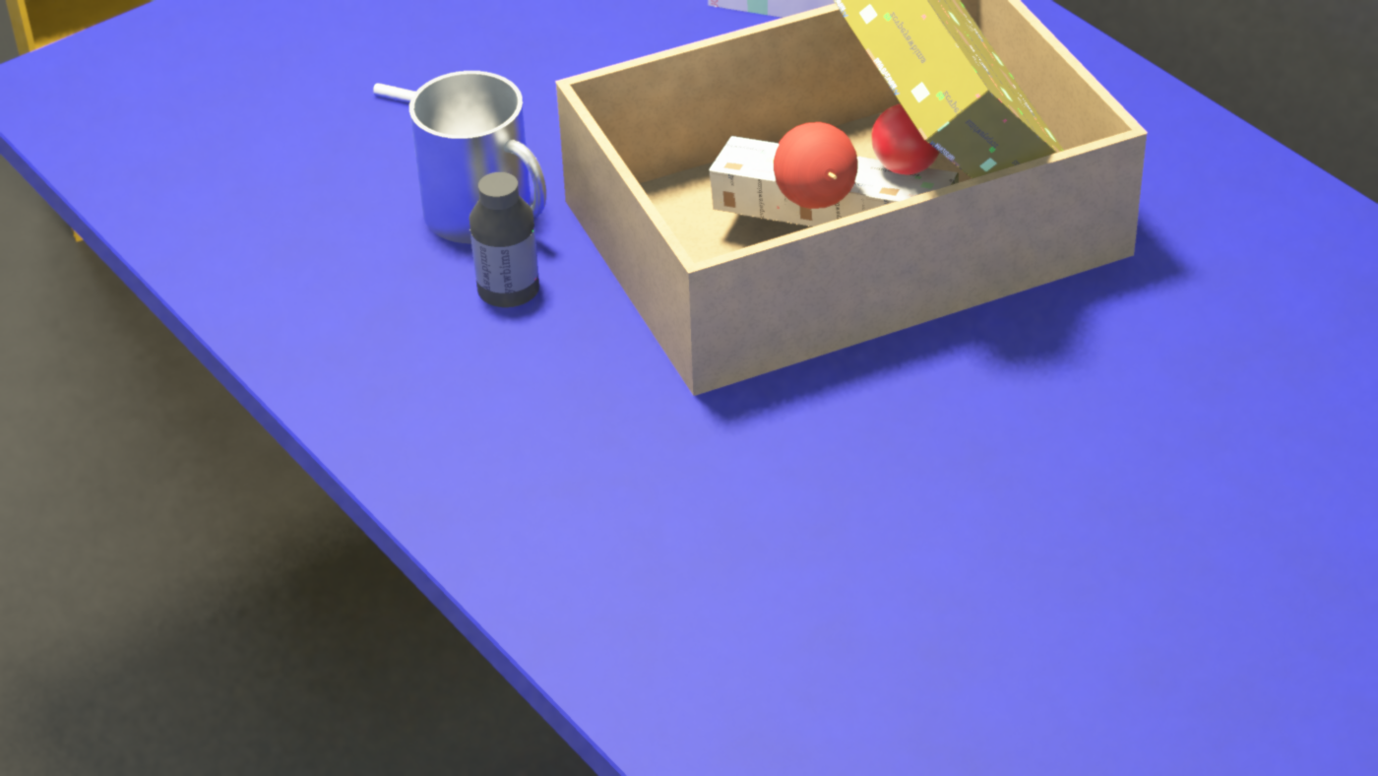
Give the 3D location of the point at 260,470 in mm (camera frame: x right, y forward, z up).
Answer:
(-497, 3003, -95)

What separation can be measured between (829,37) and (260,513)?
1119mm

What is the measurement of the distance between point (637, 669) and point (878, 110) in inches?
25.35

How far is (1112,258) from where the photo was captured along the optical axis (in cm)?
203.5

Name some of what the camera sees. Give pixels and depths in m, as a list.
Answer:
- mug (469, 156): 2.020 m
- bottle (503, 243): 1.976 m

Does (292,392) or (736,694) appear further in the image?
(292,392)

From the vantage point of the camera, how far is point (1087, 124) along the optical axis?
203.3 centimetres

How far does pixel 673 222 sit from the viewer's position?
208.7 centimetres

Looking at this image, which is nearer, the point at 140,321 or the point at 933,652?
the point at 933,652

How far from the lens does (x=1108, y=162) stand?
6.448ft

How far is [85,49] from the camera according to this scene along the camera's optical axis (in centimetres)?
229.7

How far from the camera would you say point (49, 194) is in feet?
7.102

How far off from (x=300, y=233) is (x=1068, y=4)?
0.829 metres

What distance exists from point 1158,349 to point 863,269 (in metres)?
0.235

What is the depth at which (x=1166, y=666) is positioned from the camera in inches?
67.99

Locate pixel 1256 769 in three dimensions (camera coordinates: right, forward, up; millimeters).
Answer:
(364, 1660, -245)

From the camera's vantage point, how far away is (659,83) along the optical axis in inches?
81.43

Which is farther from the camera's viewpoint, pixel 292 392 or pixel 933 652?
pixel 292 392
